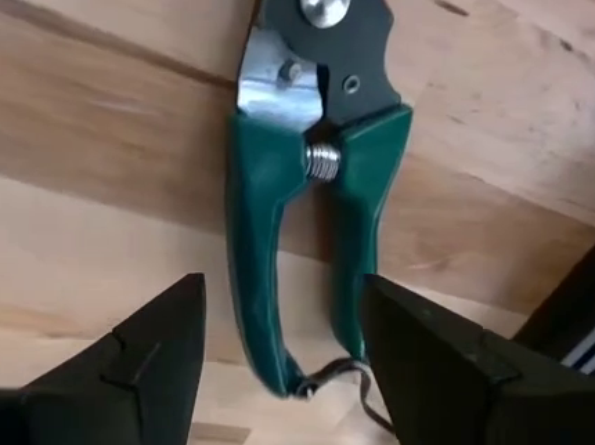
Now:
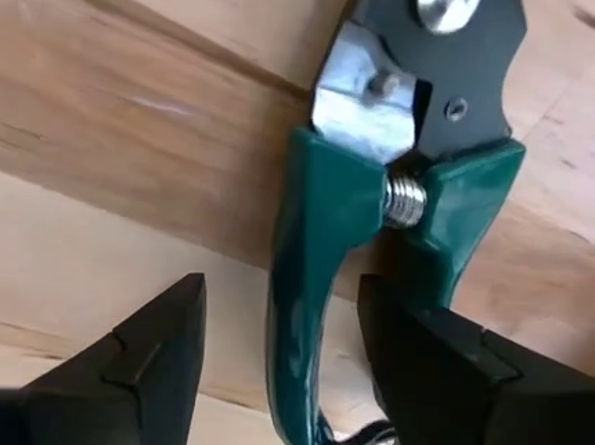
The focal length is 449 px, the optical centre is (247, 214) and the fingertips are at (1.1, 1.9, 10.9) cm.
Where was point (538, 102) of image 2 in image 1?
[422, 73]
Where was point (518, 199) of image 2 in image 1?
[420, 151]
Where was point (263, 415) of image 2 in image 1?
[246, 369]
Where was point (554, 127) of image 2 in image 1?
[438, 92]
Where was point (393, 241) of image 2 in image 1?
[319, 193]
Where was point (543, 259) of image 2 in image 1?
[452, 201]
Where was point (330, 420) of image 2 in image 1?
[296, 358]
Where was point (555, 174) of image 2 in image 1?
[447, 129]
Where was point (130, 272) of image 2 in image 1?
[115, 252]
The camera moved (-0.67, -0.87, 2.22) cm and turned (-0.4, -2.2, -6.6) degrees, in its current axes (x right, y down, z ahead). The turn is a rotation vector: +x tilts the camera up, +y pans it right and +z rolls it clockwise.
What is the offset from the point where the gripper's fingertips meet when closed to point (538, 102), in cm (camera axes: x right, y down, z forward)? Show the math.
In image 1: (422, 73)
Lens distortion: small
With the camera's turn undone = (422, 73) rotated by (0.4, 2.2, 6.6) degrees = (458, 90)
Parallax in x = 458 − 538 = -80 px
Pixels from centre = 458 − 247 = 211 px
Depth = (focal length × move right − pixels from centre × move ahead) ÷ parallax = (449 × (-0.67) − 211 × 2.22) ÷ (-80) = (-300.83 − 468.42) ÷ (-80) = -769.25 ÷ (-80) = 9.6 cm
Right of the camera = (x − centre x) × depth ÷ focal length = (538 − 247) × 9.6 ÷ 449 = 6.2 cm
Down from the camera = (y − centre y) × depth ÷ focal length = (102 − 214) × 9.6 ÷ 449 = -2.4 cm
Offset = (right, down, depth) − fingertips = (6.2, -2.4, 9.6) − (1.1, 1.9, 10.9) = (5.1, -4.3, -1.3) cm
Would closing now pinch that exact spot? no
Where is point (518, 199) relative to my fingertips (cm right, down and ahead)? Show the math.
In image 1: (420, 151)
Lens distortion: small
With the camera's turn undone = (420, 151) rotated by (0.4, 2.2, 6.6) degrees = (447, 168)
Parallax in x = 447 − 518 = -71 px
Pixels from centre = 447 − 247 = 200 px
Depth = (focal length × move right − pixels from centre × move ahead) ÷ parallax = (449 × (-0.67) − 200 × 2.22) ÷ (-71) = (-300.83 − 444) ÷ (-71) = -744.83 ÷ (-71) = 10.5 cm
Right of the camera = (x − centre x) × depth ÷ focal length = (518 − 247) × 10.5 ÷ 449 = 6.3 cm
Down from the camera = (y − centre y) × depth ÷ focal length = (199 − 214) × 10.5 ÷ 449 = -0.4 cm
Offset = (right, down, depth) − fingertips = (6.3, -0.4, 10.5) − (1.1, 1.9, 10.9) = (5.2, -2.3, -0.4) cm
Would closing now pinch that exact spot? no
